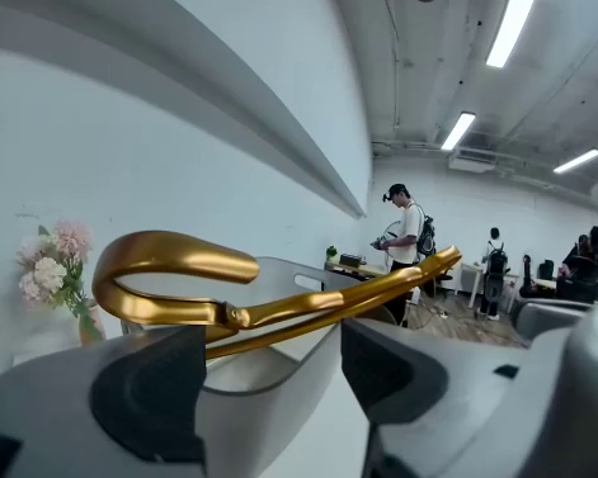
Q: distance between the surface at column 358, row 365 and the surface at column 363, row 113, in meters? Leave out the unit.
3.140
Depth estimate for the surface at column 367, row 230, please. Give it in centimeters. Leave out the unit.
464.6
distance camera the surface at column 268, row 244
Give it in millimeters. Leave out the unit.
932
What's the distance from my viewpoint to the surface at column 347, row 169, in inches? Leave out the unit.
64.1
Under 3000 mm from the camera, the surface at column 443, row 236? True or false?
false
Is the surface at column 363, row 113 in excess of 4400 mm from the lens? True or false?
false
